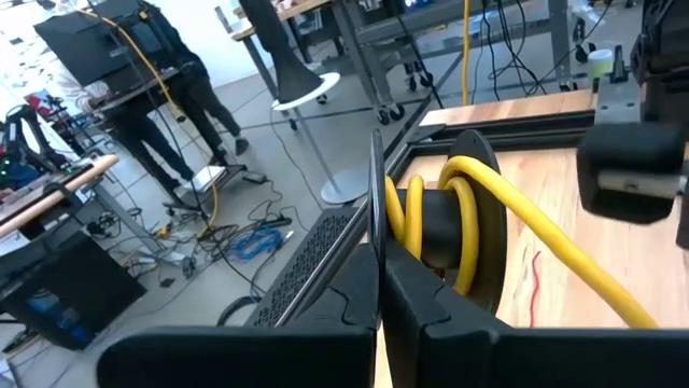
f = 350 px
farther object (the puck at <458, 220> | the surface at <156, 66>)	The surface at <156, 66>.
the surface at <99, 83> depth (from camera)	2.29 m.
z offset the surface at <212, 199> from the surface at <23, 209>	0.99 m.
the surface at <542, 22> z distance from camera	1.80 m.
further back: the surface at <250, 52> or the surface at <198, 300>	The surface at <250, 52>.
